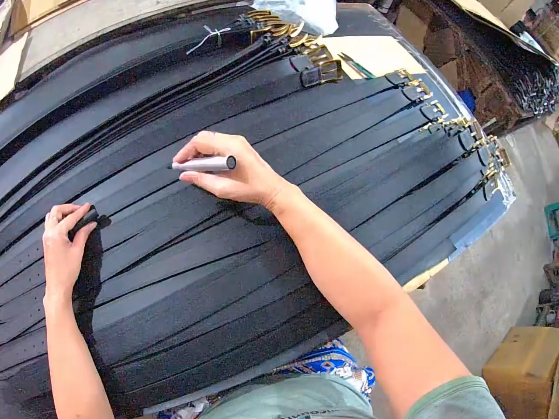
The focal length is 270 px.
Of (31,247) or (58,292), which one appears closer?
(58,292)

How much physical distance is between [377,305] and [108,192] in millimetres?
410

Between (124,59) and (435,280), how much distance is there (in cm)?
150.5

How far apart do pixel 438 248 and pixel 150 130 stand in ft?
1.68

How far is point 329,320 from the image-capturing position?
1.105ft

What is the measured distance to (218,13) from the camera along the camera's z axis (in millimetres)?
505

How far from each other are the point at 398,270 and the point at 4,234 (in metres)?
0.67

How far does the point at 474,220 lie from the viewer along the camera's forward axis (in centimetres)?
43.6

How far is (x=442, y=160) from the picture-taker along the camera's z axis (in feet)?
1.31

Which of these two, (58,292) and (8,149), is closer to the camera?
(58,292)

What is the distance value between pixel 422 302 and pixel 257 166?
131.4cm

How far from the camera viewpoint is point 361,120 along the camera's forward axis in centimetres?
46.4

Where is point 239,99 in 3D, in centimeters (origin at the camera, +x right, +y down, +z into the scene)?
(-6.2, -18.8, 42.7)

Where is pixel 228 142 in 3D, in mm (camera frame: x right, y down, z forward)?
(-56, -77, 296)

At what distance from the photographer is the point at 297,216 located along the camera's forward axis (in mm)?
309

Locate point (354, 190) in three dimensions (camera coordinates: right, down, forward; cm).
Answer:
(11.2, -3.0, 39.2)

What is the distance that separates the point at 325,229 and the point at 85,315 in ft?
1.10

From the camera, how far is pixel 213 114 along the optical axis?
1.358ft

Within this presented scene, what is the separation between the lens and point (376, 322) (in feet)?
0.94

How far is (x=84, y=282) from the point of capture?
11.78 inches
